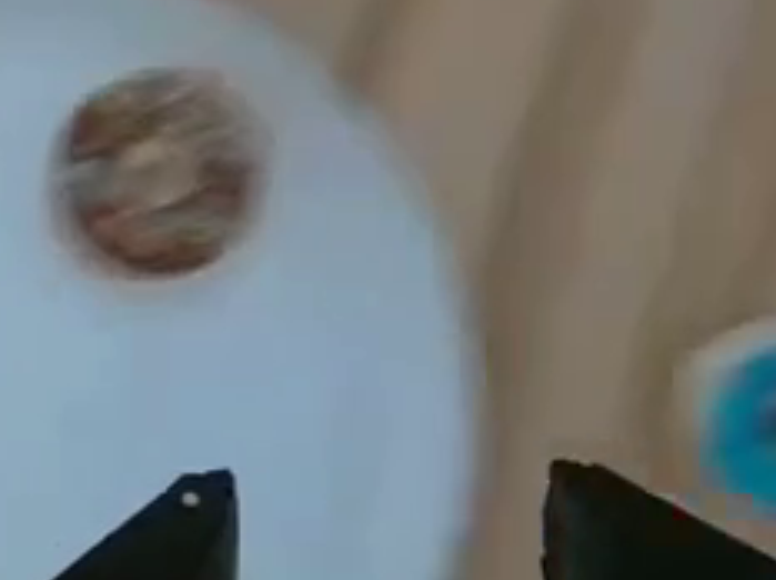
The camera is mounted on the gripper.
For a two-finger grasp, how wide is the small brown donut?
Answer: 4.7 cm
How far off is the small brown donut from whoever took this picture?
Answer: 24.8 cm
